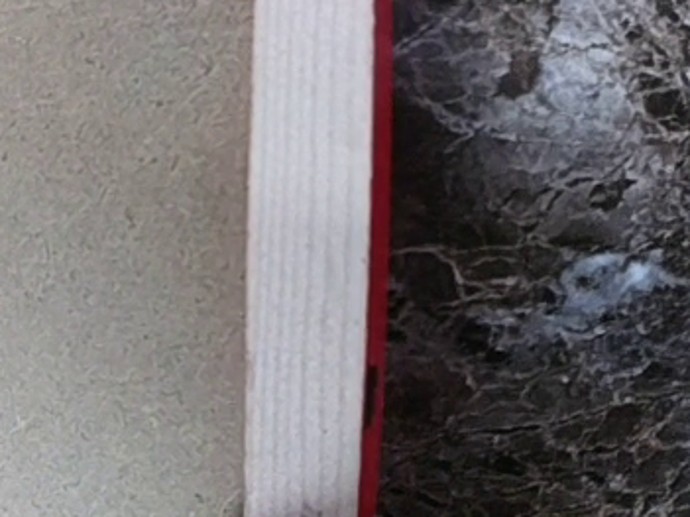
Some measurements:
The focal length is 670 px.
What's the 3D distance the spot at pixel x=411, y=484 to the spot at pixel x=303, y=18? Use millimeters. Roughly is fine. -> 72
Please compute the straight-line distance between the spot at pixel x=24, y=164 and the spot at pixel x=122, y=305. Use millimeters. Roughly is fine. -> 30
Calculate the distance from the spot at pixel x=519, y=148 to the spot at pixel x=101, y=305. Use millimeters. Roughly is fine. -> 70
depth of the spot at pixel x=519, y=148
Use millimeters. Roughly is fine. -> 98
